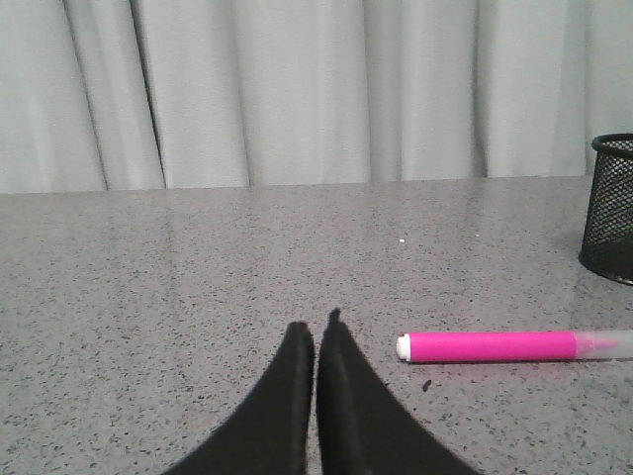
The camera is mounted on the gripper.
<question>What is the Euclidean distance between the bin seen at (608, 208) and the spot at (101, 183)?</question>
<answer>552 millimeters</answer>
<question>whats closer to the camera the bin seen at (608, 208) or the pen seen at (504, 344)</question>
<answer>The pen</answer>
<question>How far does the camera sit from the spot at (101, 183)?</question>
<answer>620 millimeters</answer>
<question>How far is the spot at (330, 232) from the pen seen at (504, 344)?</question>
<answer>225 millimeters</answer>
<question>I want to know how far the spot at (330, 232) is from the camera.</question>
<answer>471 millimeters</answer>
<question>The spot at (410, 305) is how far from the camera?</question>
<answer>338 millimeters</answer>
